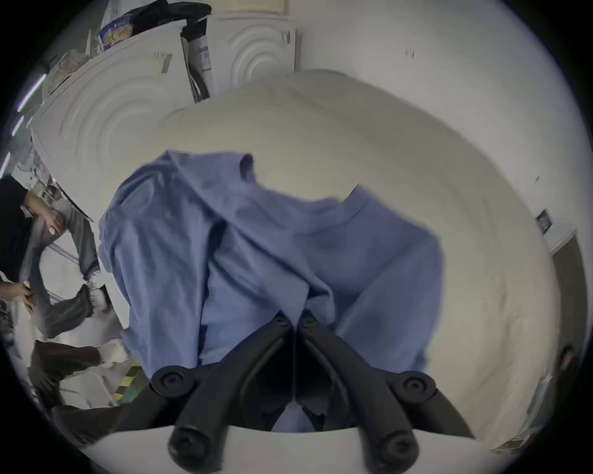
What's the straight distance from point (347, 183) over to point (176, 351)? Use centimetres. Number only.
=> 27.7
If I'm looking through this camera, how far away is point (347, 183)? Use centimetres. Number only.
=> 22.4
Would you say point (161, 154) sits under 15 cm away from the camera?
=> no
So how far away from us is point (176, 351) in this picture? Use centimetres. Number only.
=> 11.5
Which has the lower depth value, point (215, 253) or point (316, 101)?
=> point (215, 253)
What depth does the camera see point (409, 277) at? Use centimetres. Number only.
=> 16.2
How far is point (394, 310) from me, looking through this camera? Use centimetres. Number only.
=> 14.7
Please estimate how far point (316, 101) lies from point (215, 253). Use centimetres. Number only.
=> 44.3
